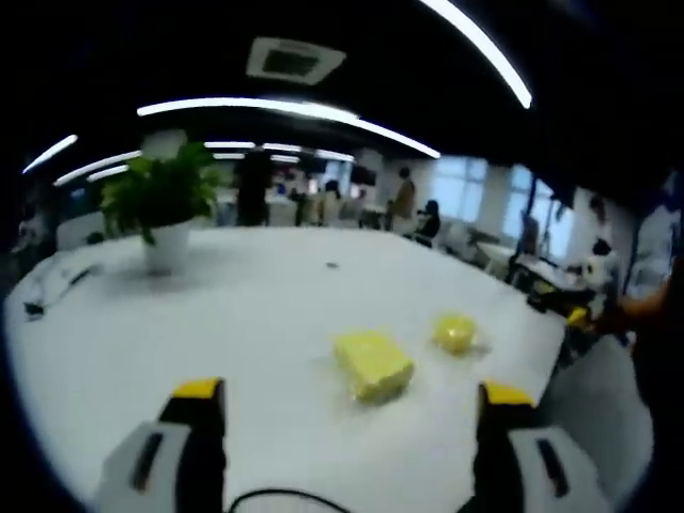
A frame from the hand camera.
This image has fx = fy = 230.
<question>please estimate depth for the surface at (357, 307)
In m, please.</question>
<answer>Somewhere near 0.45 meters.</answer>
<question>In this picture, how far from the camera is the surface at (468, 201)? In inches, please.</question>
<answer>Depth: 163 inches.</answer>
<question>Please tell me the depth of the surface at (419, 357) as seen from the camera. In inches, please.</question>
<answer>It's roughly 13 inches from the lens.</answer>
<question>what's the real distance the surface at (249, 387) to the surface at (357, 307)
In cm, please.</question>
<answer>I'd say 27 centimeters.</answer>
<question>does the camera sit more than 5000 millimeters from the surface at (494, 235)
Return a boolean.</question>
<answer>False</answer>
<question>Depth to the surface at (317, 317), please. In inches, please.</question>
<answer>It's about 15 inches away.</answer>
